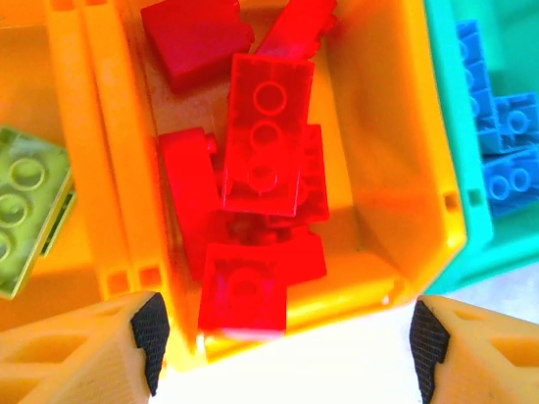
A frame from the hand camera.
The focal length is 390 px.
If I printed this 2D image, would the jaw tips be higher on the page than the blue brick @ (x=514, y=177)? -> No.
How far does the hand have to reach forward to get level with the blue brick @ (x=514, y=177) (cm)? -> About 13.5 centimeters.
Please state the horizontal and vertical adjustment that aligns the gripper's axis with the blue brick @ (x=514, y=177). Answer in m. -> Right 0.134 meters; down 0.031 meters.
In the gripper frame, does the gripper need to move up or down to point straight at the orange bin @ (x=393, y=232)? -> Down.
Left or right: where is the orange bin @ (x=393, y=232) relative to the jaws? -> Right.
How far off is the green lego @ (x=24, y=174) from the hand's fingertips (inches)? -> About 5.1 inches.
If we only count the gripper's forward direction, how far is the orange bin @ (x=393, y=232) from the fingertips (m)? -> About 0.083 meters.
